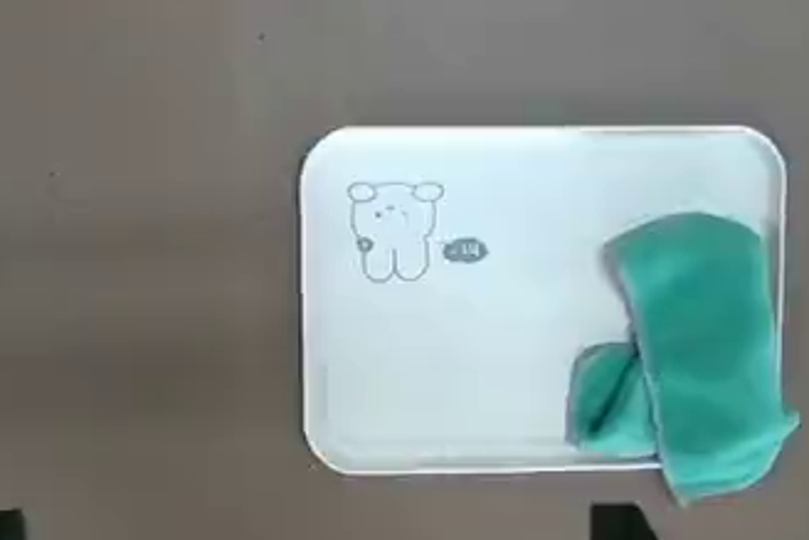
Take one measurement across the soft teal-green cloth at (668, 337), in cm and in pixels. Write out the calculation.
Real size ≈ 17.3 cm
Edges: (648, 224), (698, 496)
Size in the image = √((698 − 648)² + (496 − 224)²) = 277 px
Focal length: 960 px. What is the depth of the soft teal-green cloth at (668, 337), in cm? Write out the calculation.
Distance from the camera = focal length × real size ÷ size in the image = 960 × 17.3 ÷ 277 = 60.0 cm
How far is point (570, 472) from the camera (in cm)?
62.0
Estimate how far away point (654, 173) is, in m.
0.609
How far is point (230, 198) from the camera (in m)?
0.599
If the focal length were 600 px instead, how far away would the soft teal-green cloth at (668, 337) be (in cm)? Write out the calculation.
Distance from the camera = focal length × real size ÷ size in the image = 600 × 17.3 ÷ 277 = 37.5 cm
